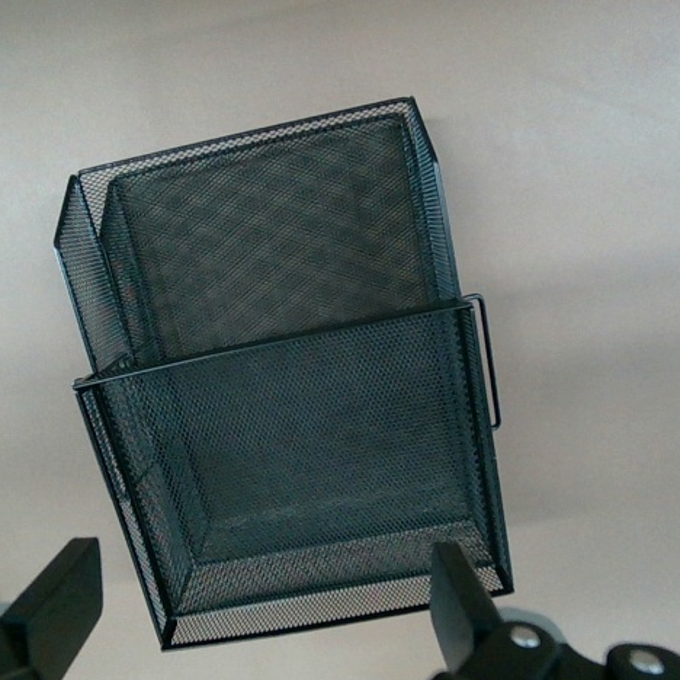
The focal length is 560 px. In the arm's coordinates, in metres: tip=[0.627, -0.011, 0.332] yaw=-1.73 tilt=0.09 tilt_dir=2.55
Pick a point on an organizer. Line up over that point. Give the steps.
Organizer: at (291, 406)
Where the gripper would land: (307, 344)
Error right in the picture ≈ -0.014 m
Error up in the picture ≈ -0.055 m
Picture right, in the arm's axes = (cos(yaw), sin(yaw)) = (cos(-1.73), sin(-1.73)) = (-0.159, -0.987)
Picture up, in the arm's axes = (-sin(yaw), cos(yaw)) = (0.987, -0.159)
Move = error right × picture right + error up × picture up = -0.014 × (-0.159, -0.987) + (-0.055) × (0.987, -0.159) = (-0.052, 0.023) m
New position = tip + move = (0.627, -0.011) + (-0.052, 0.023) = (0.575, 0.012) m
Distance to move = √((-0.052)² + 0.023²) = 0.057 m
Lined up before the move (within 0.02 m)? 0.057 ≥ 0.02, so no
